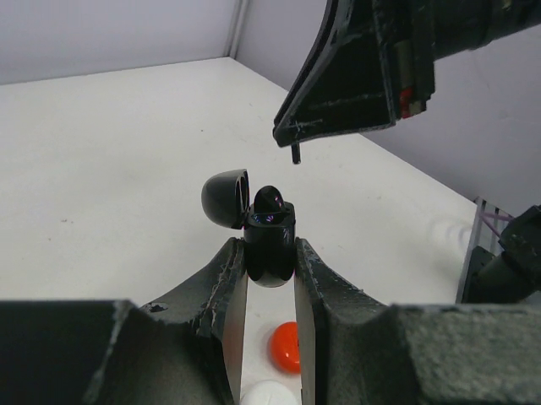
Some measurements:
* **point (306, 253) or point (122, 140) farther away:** Point (122, 140)
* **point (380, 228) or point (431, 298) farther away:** Point (380, 228)
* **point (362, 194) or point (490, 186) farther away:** Point (490, 186)
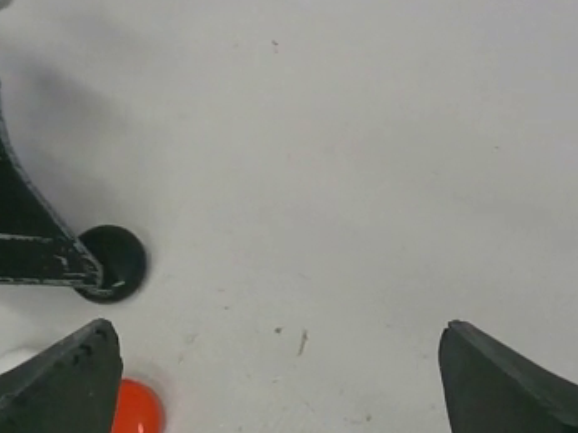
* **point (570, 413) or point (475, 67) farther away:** Point (475, 67)
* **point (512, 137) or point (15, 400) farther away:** Point (512, 137)
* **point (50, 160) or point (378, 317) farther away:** Point (50, 160)
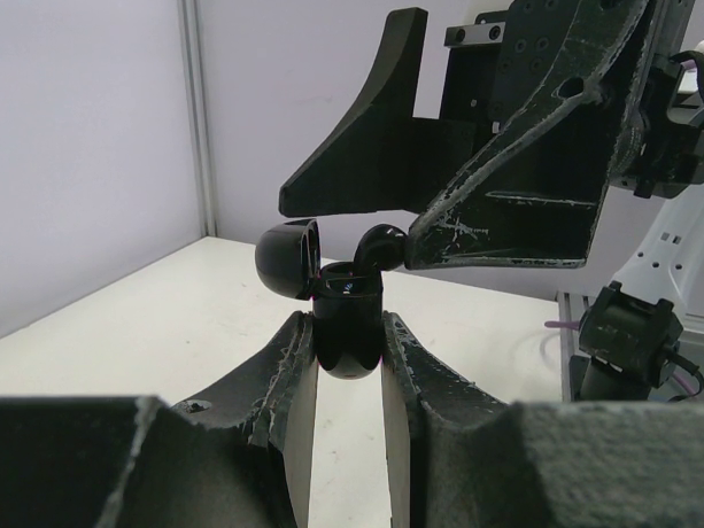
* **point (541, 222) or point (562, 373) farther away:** Point (562, 373)
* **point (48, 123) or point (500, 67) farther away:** Point (48, 123)
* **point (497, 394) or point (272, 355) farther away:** Point (497, 394)
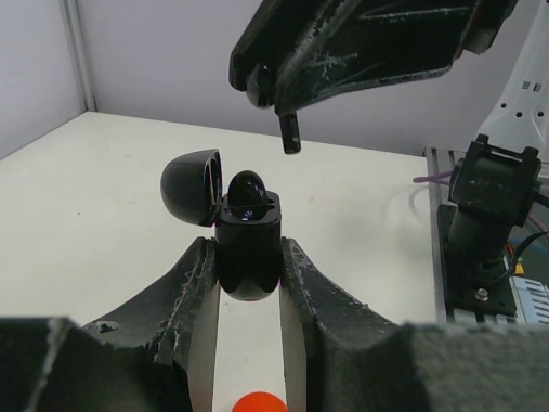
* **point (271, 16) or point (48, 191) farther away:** Point (48, 191)
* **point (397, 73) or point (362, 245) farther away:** Point (362, 245)
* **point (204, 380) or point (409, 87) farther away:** Point (409, 87)
